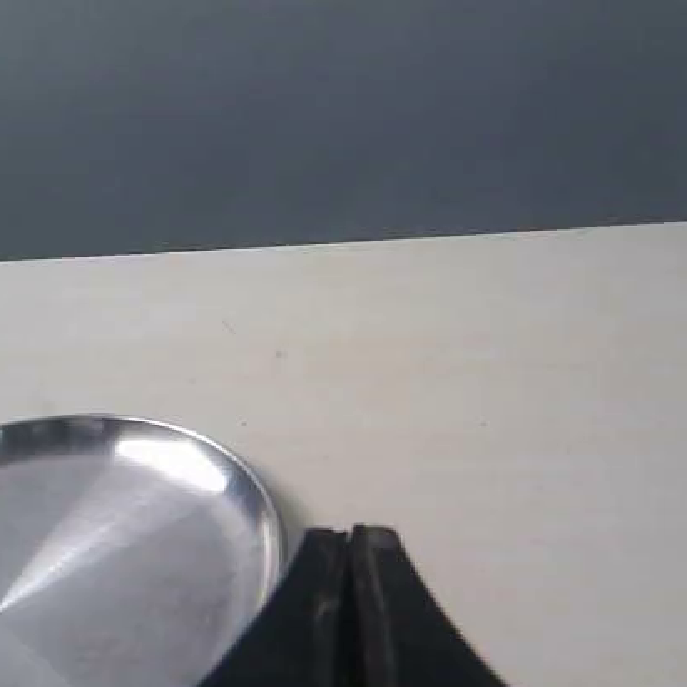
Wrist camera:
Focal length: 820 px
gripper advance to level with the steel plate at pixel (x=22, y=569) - 0.22 metres
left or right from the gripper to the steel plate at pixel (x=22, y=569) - Left
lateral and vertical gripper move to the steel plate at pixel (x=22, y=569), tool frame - Left by 0.15 metres; down by 0.15 metres
